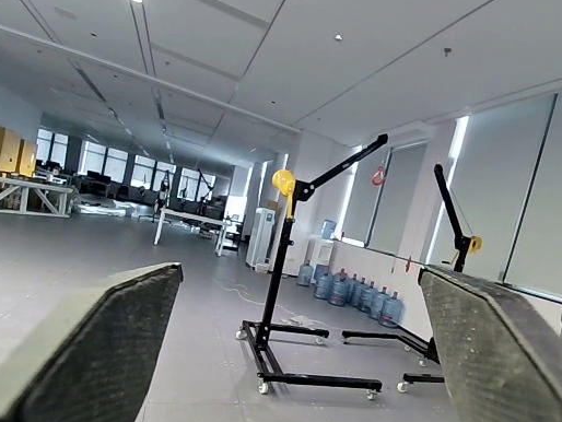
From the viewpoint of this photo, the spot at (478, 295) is 2.6 in away.
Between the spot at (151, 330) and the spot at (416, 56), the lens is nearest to the spot at (151, 330).
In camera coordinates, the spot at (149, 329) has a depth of 3.2 in.
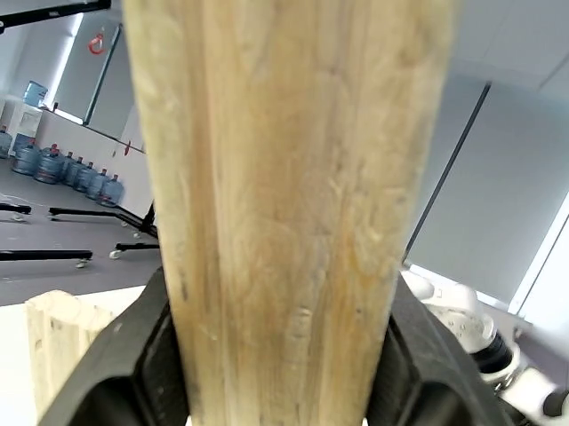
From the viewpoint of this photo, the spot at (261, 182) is 2.3 in away.
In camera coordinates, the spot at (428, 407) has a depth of 2.4 in.
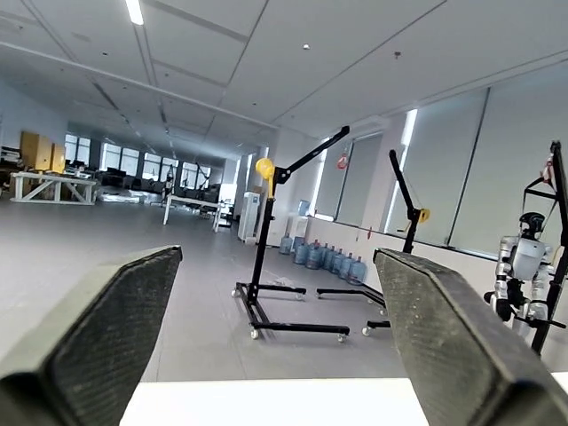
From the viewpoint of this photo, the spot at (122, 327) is 2.6 in away.
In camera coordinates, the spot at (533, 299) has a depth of 64.7 in.
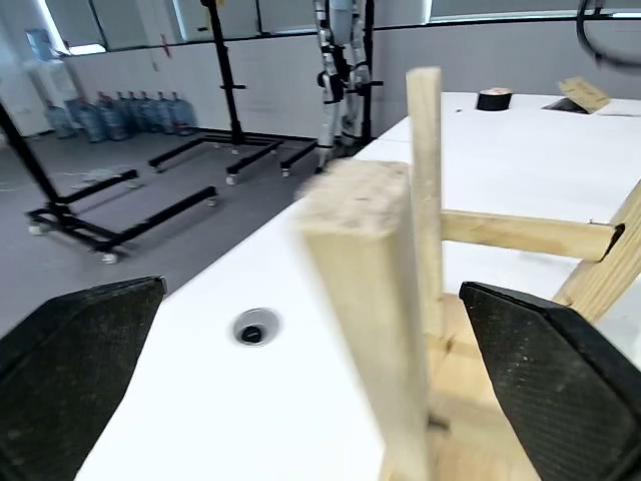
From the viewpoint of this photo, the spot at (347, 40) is 67.6 in away.
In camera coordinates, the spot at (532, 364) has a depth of 2.6 in.
